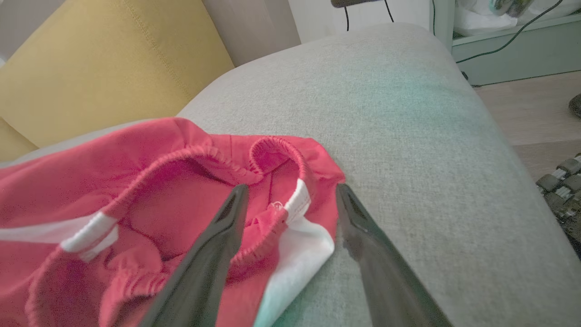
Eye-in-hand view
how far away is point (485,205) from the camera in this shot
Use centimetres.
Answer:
13.2
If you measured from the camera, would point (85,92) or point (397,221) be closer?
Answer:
point (397,221)
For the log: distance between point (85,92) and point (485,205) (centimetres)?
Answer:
108.2
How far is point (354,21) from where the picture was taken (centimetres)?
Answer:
89.4
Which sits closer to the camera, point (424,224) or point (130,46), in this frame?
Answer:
point (424,224)
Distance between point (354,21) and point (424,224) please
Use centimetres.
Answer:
102.1
